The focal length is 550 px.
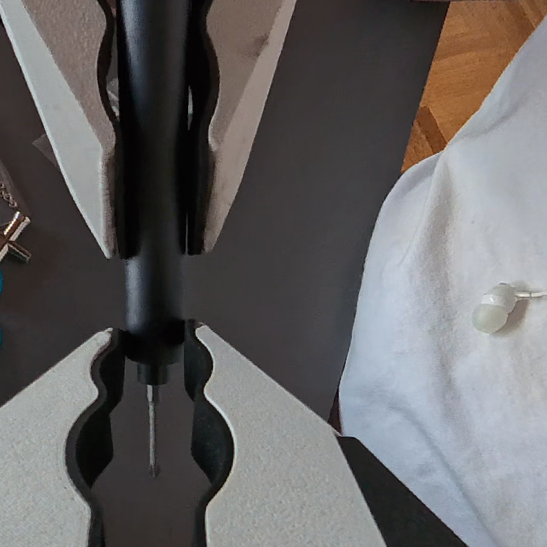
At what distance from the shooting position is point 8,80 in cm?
28.8

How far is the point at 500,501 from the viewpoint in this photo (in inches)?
8.96

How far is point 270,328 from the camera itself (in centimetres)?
29.6

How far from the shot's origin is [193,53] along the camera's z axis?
14.3cm

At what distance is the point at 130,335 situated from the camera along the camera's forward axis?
0.142 metres

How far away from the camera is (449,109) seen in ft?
6.542

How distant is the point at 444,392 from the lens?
0.253 m

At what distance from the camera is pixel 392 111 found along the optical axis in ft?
1.267

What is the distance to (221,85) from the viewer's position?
138 mm

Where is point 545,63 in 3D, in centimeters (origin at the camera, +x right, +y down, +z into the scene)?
(10.9, -8.2, 28.7)
